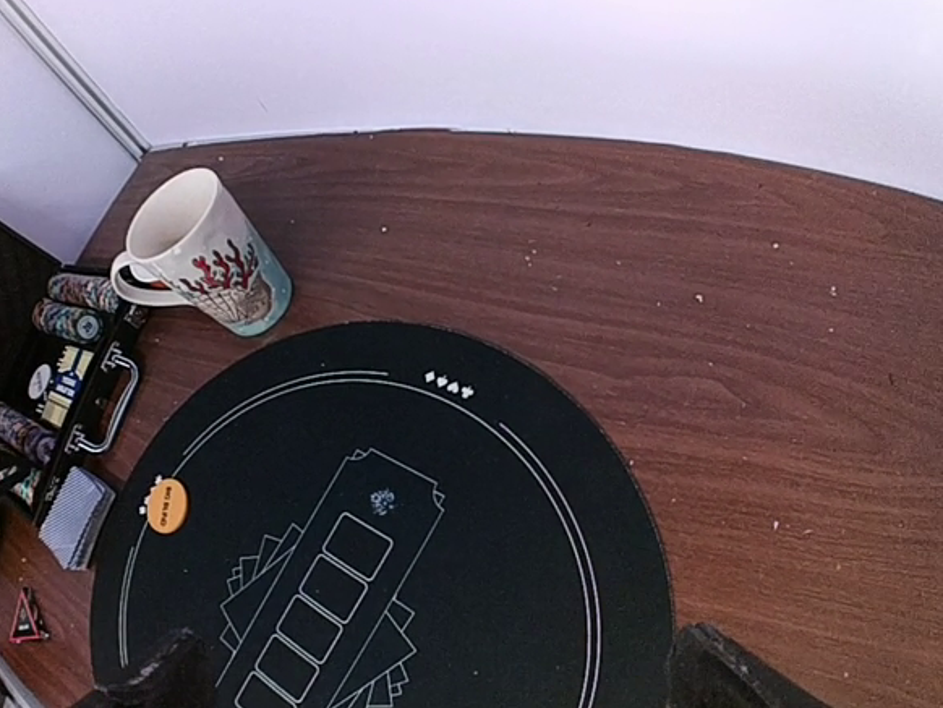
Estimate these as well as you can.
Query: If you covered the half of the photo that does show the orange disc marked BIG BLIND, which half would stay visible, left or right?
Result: right
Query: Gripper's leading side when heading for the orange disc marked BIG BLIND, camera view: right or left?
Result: left
